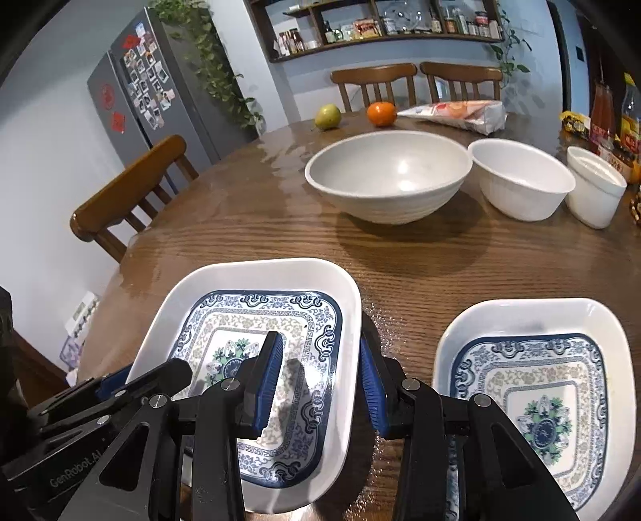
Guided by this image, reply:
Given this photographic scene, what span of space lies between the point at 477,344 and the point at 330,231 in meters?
0.154

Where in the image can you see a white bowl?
[521,180]

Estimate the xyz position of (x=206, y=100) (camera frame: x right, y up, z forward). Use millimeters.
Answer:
(-588, 905, 957)

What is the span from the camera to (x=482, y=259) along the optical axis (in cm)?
15.4

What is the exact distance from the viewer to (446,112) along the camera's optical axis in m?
0.335

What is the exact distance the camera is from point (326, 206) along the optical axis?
25.4cm

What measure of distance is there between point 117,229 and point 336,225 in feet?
5.403

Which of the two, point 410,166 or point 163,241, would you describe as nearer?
point 410,166

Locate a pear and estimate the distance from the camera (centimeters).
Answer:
[327, 116], 45.5 centimeters

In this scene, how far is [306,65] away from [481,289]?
1.549m

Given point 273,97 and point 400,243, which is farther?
point 273,97

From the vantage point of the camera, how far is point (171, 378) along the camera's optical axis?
0.362 ft

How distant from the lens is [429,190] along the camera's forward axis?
132 millimetres

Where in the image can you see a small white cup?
(597, 188)

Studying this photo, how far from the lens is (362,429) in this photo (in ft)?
0.347

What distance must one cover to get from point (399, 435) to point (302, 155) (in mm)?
428

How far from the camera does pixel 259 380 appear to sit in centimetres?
8.2

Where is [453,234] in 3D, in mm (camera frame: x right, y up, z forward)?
(111, 32, 179)

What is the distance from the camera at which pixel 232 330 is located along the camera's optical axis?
0.161 meters

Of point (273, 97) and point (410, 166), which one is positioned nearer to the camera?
point (410, 166)

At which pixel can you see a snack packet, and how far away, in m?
(460, 112), 0.310 m

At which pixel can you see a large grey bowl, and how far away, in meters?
(388, 176), 0.232 meters
